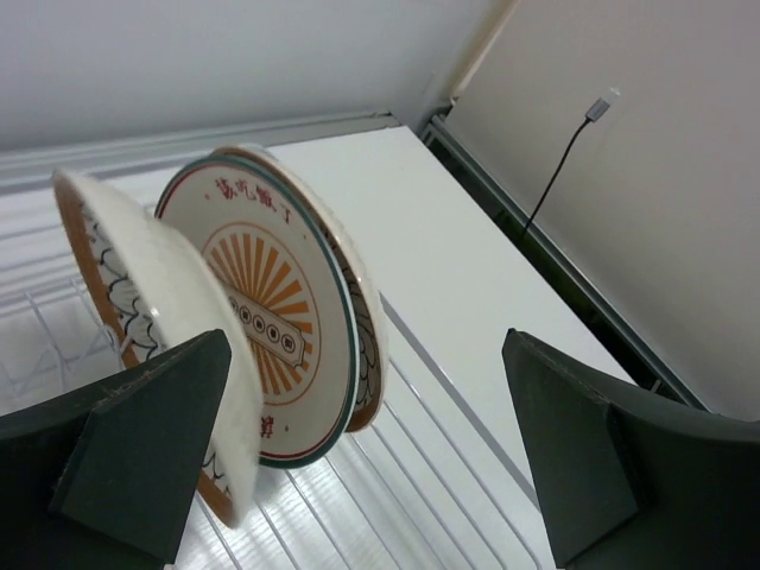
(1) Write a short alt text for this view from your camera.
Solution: Patterned plates in a white wire rack, seen between the dark jaws of a gripper.
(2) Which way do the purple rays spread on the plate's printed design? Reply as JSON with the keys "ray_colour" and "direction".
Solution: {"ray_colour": "orange, not purple", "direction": "outward from the centre"}
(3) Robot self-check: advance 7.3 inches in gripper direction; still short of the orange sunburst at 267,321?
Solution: no
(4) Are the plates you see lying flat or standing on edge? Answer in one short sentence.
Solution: The plates are standing on edge in the rack.
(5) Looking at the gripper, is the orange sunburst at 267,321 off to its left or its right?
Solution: left
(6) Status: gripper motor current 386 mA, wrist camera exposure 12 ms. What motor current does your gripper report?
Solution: 386 mA
